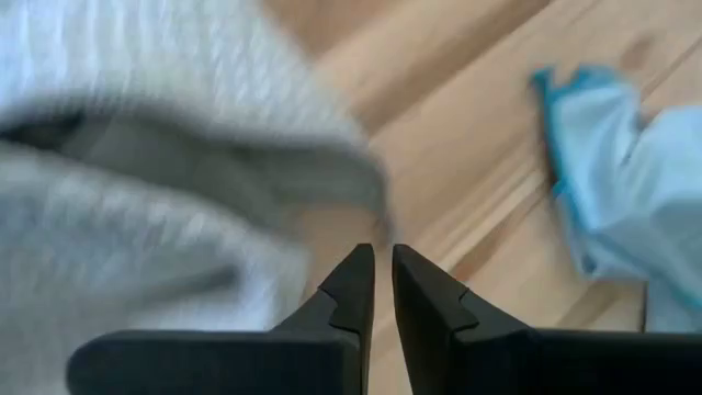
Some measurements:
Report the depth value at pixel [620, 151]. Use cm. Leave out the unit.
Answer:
20.2
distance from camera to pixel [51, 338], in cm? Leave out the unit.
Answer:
14.0
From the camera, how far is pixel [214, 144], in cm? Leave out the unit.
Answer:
14.8
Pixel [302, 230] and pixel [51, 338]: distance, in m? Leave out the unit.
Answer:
0.108
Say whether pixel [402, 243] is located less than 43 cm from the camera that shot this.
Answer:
Yep.
